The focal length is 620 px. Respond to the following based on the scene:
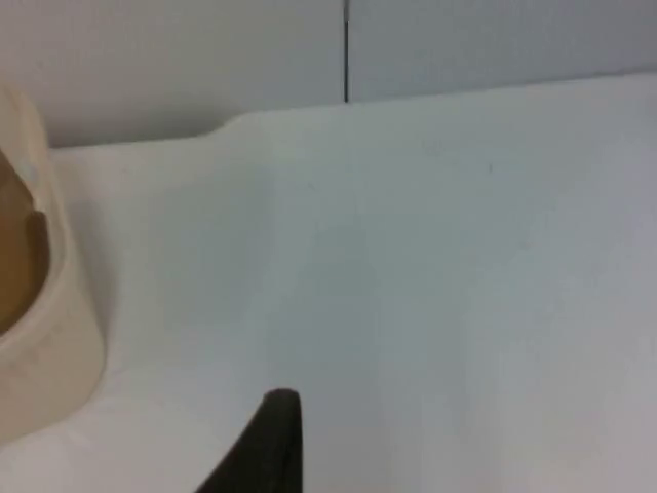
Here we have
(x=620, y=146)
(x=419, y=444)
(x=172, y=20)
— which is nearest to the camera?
(x=419, y=444)

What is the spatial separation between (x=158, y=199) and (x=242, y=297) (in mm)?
145

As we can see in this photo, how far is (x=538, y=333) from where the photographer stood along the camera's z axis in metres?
0.515

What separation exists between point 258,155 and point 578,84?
358mm

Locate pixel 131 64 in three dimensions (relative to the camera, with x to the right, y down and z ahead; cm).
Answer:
(-18.7, -19.1, 60.2)

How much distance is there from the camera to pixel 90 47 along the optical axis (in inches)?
22.86

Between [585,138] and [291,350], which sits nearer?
[291,350]

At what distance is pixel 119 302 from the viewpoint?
1.781 ft

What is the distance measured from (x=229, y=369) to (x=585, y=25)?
48.9cm

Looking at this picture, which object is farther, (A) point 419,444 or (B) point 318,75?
(B) point 318,75

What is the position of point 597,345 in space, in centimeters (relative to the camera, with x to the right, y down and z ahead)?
(21.8, 6.6, 50.8)

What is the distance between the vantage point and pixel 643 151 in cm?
63.0

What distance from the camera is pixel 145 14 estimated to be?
560 mm

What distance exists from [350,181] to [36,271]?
0.313m

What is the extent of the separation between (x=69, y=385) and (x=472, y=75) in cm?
49.8

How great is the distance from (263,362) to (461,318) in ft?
0.553

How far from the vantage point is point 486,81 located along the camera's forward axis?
68.3 centimetres

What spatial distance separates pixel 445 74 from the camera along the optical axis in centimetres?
66.6

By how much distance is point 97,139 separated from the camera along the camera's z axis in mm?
674

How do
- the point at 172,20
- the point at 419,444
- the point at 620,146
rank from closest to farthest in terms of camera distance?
1. the point at 419,444
2. the point at 172,20
3. the point at 620,146

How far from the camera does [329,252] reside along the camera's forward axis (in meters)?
0.568

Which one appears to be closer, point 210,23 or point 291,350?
point 291,350

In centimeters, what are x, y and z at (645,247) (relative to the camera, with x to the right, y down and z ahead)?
(28.3, -1.5, 56.2)
